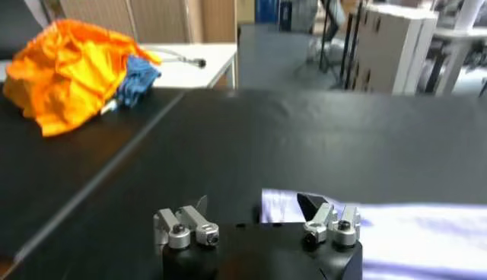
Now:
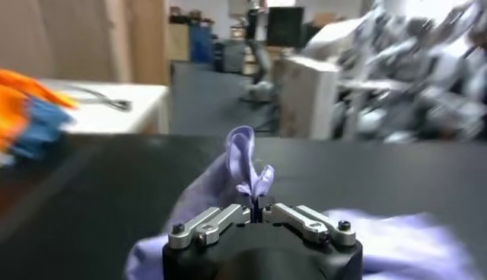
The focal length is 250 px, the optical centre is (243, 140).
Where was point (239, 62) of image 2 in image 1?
[307, 20]
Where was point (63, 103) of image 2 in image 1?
[152, 60]
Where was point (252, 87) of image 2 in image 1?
[322, 47]
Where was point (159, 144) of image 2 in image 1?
[234, 97]
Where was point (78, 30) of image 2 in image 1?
out of view
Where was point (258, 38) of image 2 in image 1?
out of view
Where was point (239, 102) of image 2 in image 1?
[307, 63]
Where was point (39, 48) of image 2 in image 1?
[125, 15]
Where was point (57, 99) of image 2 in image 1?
[147, 56]
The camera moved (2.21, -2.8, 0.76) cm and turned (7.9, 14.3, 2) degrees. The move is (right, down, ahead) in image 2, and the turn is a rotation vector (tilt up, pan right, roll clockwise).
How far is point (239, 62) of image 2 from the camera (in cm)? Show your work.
In image 1: (307, 20)
Lens distortion: small
Without the rotation = (307, 20) rotated by (-7.9, -14.3, -2) degrees = (238, 62)
Disparity in x = 238 - 239 = -1 px, too small to triangulate
Depth by eye ≈ 604.8 cm
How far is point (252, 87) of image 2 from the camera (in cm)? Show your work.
In image 1: (322, 47)
Lens distortion: small
Without the rotation = (322, 47) rotated by (-7.9, -14.3, -2) degrees = (253, 86)
Disparity in x = 253 - 252 = 1 px, too small to triangulate
Depth by eye ≈ 373.1 cm
